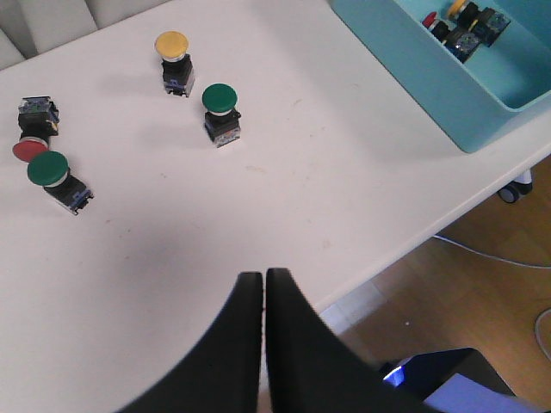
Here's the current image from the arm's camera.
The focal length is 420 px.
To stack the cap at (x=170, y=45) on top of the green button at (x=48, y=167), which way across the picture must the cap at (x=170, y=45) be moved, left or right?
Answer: Left
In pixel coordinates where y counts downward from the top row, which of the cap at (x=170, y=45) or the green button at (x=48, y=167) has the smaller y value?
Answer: The cap
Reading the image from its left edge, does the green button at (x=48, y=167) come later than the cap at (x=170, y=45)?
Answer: No
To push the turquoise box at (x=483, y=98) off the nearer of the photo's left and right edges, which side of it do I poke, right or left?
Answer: Left
